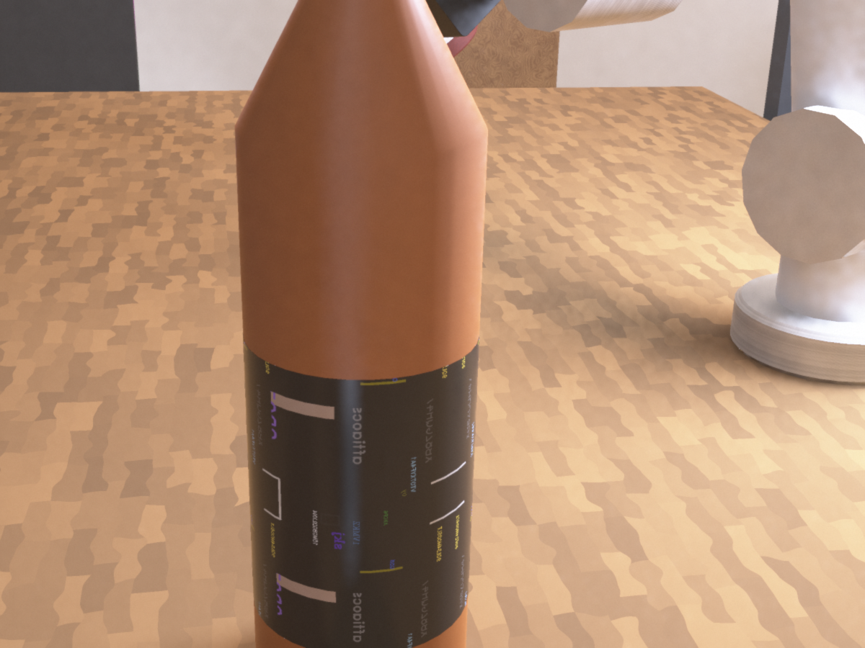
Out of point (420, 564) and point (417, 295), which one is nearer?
point (417, 295)

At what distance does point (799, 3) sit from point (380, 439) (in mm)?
488

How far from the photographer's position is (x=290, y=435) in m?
0.414

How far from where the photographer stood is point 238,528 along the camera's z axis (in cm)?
59.6

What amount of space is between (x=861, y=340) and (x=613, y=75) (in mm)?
3086

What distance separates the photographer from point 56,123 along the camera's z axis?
4.640 feet

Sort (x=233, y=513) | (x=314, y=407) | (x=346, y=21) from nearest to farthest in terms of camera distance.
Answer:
(x=346, y=21) < (x=314, y=407) < (x=233, y=513)

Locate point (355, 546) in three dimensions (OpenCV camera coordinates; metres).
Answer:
(-0.028, 0.080, 0.424)

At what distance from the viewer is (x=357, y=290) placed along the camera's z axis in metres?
0.387

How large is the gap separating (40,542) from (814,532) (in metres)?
0.392

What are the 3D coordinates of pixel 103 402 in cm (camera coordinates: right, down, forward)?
(-20.3, 4.9, 72.3)

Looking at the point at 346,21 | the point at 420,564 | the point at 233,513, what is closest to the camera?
the point at 346,21

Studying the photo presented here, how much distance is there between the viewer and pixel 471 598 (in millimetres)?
545

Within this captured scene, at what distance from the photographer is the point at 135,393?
2.416ft

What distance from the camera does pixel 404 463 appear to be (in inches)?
16.34

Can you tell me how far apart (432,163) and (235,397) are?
39.0cm

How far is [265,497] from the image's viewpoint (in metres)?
0.435

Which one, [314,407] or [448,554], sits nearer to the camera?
[314,407]

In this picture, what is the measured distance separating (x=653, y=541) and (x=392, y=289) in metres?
0.270

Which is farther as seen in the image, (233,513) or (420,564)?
(233,513)

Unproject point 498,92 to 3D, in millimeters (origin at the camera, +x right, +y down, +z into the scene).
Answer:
(93, -327, 1657)

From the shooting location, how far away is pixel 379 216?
14.87 inches

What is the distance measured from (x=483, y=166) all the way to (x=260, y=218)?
0.078m
